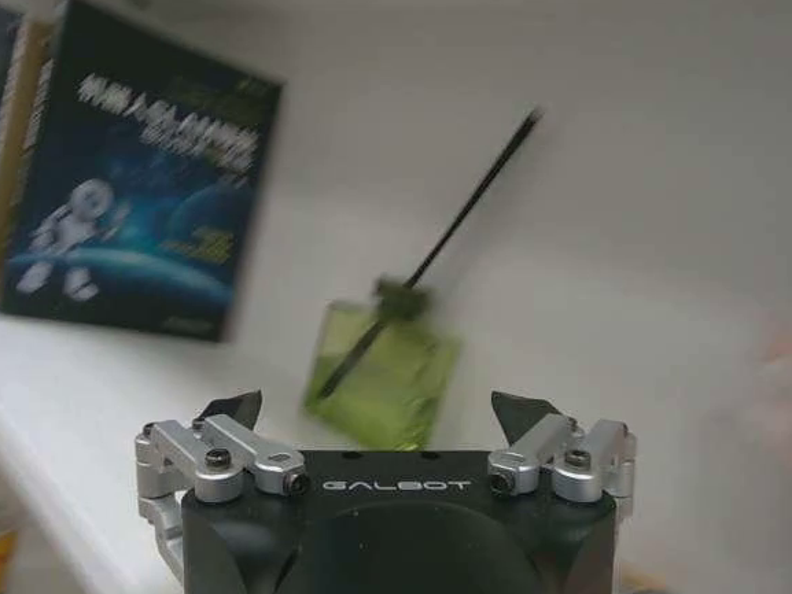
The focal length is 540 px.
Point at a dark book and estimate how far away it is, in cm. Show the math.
Pixel: (148, 147)
Endpoints: (107, 324), (171, 41)
Apparent size = sqrt((171 - 107)^2 + (324 - 41)^2) = 290 px
Real size ≈ 24.8 cm
Distance from the camera = focal length * real size / apparent size = 540 * 24.8 / 290 = 46.2 cm
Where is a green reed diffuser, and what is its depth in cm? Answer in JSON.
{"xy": [383, 366], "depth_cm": 36.6}
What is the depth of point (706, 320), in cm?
28.7
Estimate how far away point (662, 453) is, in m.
0.293
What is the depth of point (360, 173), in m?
0.446
